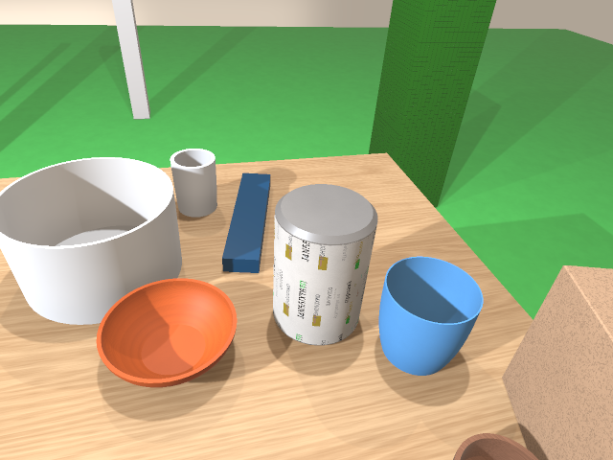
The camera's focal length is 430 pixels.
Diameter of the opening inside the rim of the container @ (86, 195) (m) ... 0.13 m
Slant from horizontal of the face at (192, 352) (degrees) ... 0 degrees
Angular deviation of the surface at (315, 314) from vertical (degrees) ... 0 degrees
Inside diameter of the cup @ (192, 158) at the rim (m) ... 0.04 m
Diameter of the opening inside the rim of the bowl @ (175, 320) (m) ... 0.09 m
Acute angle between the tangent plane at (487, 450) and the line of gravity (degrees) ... 4 degrees
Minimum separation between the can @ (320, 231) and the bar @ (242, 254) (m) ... 0.03 m
